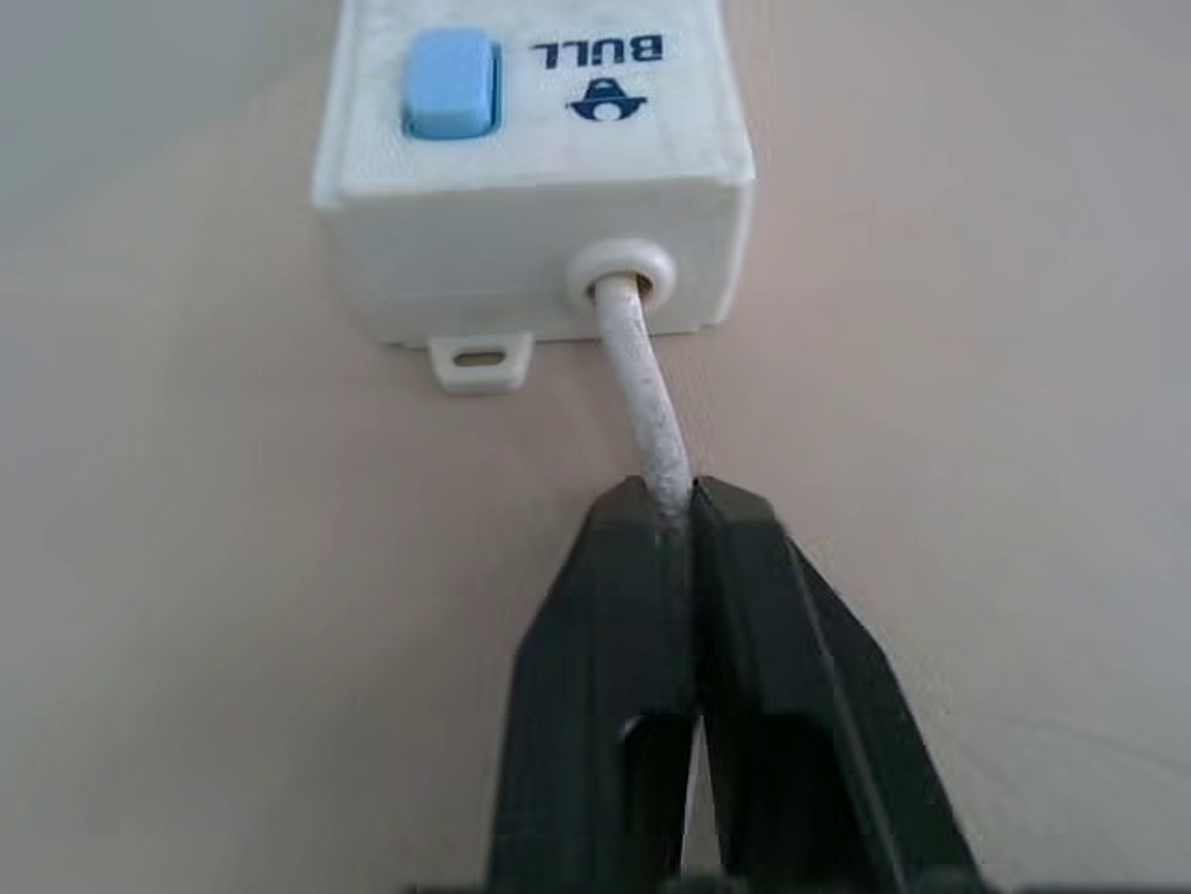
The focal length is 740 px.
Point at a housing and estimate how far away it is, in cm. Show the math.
Location: (531, 168)
Edge pixels: (313, 194), (752, 194)
Apparent size = 752 − 313 = 439 px
Real size ≈ 5.8 cm
Distance from the camera = focal length × real size / apparent size = 740 × 5.8 / 439 = 9.8 cm
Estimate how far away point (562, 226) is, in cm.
10.0
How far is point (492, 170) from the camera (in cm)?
9.3
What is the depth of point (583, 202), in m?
0.097
